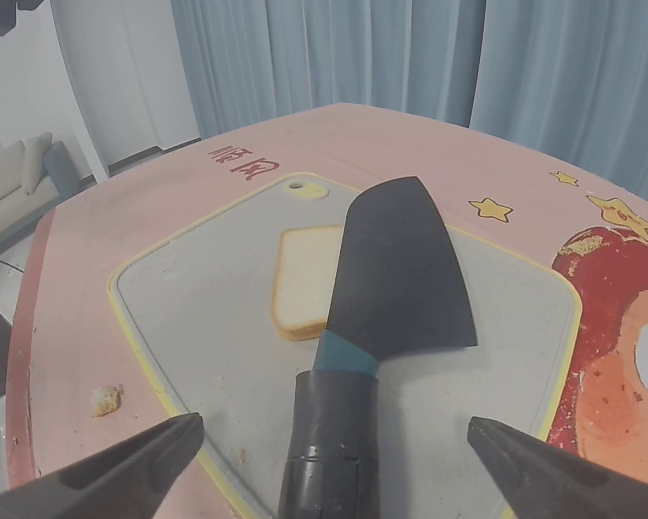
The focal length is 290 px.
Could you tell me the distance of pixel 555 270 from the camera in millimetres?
155

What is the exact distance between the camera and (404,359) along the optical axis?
0.118m

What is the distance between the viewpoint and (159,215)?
0.825ft

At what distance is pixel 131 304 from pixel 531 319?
0.234 m

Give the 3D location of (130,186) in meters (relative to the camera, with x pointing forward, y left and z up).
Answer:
(0.328, 0.251, 0.098)

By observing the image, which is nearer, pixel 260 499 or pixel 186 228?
pixel 260 499

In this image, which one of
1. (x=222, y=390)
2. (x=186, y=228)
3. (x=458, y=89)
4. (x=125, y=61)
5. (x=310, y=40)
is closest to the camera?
(x=222, y=390)

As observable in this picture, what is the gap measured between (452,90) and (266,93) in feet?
3.957

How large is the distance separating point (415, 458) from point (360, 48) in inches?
51.43

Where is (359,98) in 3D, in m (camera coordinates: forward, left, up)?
(1.131, -0.147, 0.690)

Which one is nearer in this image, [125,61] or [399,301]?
[399,301]

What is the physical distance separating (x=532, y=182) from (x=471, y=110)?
71.3cm

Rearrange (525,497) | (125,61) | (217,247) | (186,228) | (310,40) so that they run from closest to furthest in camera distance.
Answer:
(525,497) → (217,247) → (186,228) → (310,40) → (125,61)

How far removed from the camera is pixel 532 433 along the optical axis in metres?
0.082

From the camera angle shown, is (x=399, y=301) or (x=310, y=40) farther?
(x=310, y=40)

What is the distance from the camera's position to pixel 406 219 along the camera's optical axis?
0.580ft

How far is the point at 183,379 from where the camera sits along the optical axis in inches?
4.76

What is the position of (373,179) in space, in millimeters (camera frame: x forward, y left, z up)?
(260, -46, 75)

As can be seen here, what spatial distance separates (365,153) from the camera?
1.042 ft

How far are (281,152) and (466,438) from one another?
13.35 inches

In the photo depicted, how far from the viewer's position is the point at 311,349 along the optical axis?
128 millimetres

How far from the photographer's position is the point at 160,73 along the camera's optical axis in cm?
241.6

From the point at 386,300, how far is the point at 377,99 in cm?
115.3
